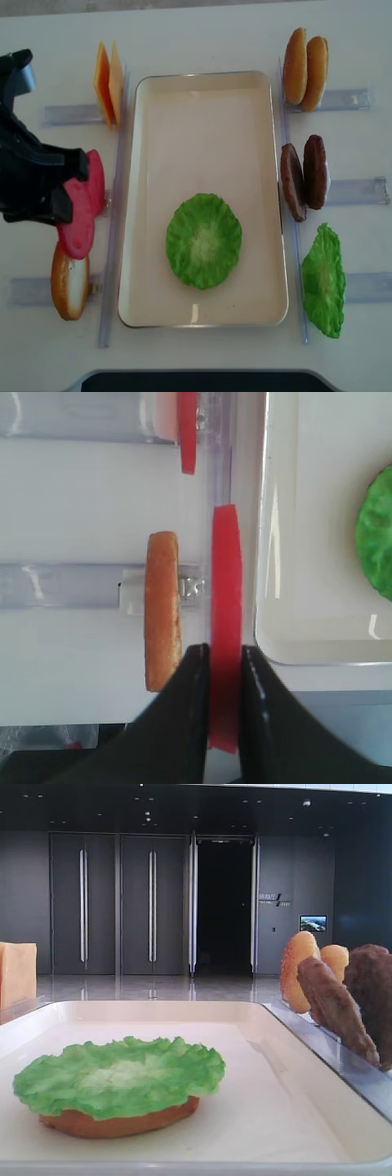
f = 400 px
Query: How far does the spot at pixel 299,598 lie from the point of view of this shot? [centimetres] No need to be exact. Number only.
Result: 30
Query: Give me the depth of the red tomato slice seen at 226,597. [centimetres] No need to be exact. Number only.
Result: 10
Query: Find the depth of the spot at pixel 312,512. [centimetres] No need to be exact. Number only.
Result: 28
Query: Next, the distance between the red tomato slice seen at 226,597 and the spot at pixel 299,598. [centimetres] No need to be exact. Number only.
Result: 21
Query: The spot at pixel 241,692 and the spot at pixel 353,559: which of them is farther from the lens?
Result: spot at pixel 353,559
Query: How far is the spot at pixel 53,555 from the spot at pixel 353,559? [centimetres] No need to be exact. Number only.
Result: 22
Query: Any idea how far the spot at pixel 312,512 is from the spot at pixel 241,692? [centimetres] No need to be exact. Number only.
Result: 21
